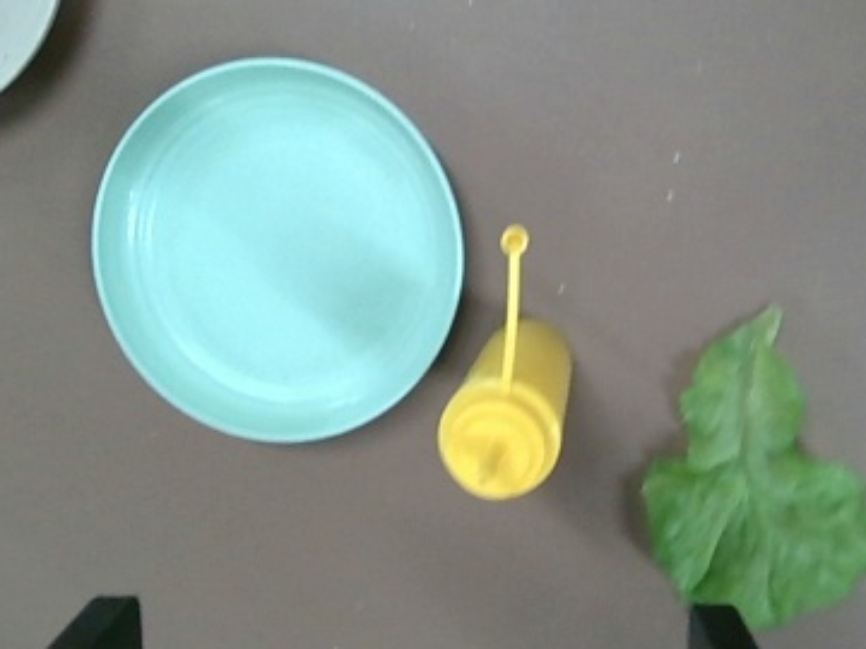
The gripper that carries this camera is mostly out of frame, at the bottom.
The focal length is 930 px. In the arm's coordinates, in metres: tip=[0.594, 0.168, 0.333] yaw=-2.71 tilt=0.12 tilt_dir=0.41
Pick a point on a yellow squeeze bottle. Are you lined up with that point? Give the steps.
Yellow squeeze bottle: pixel (503, 424)
Where the gripper would land: (513, 378)
Offset right in the picture ≈ -0.002 m
Offset up in the picture ≈ -0.012 m
Picture right, in the arm's axes = (cos(yaw), sin(yaw)) = (cos(-2.71), sin(-2.71)) = (-0.908, -0.418)
Picture up, in the arm's axes = (-sin(yaw), cos(yaw)) = (0.418, -0.908)
Move = offset right × picture right + offset up × picture up = -0.002 × (-0.908, -0.418) + (-0.012) × (0.418, -0.908) = (-0.003, 0.012) m
Goal = tip + move = (0.594, 0.168) + (-0.003, 0.012) = (0.591, 0.180) m
Length of the move = √((-0.003)² + 0.012²) = 0.012 m
Lined up (within 0.02 m)? 0.012 < 0.02, so yes
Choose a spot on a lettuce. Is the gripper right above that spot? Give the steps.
Lettuce: pixel (763, 527)
Where the gripper would land: (513, 378)
Offset right in the picture ≈ 0.121 m
Offset up in the picture ≈ -0.104 m
Picture right, in the arm's axes = (cos(yaw), sin(yaw)) = (cos(-2.71), sin(-2.71)) = (-0.908, -0.418)
Picture up, in the arm's axes = (-sin(yaw), cos(yaw)) = (0.418, -0.908)
Move = offset right × picture right + offset up × picture up = 0.121 × (-0.908, -0.418) + (-0.104) × (0.418, -0.908) = (-0.153, 0.044) m
Goal = tip + move = (0.594, 0.168) + (-0.153, 0.044) = (0.441, 0.212) m
Length of the move = √((-0.153)² + 0.044²) = 0.159 m
Lined up (within 0.02 m)? 0.159 ≥ 0.02, so no
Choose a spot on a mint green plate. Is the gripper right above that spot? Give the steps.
Mint green plate: pixel (277, 231)
Where the gripper would land: (513, 378)
Offset right in the picture ≈ -0.135 m
Offset up in the picture ≈ 0.051 m
Picture right, in the arm's axes = (cos(yaw), sin(yaw)) = (cos(-2.71), sin(-2.71)) = (-0.908, -0.418)
Picture up, in the arm's axes = (-sin(yaw), cos(yaw)) = (0.418, -0.908)
Move = offset right × picture right + offset up × picture up = -0.135 × (-0.908, -0.418) + 0.051 × (0.418, -0.908) = (0.144, 0.010) m
Goal = tip + move = (0.594, 0.168) + (0.144, 0.010) = (0.738, 0.178) m
Length of the move = √(0.144² + 0.010²) = 0.144 m
Lined up (within 0.02 m)? 0.144 ≥ 0.02, so no
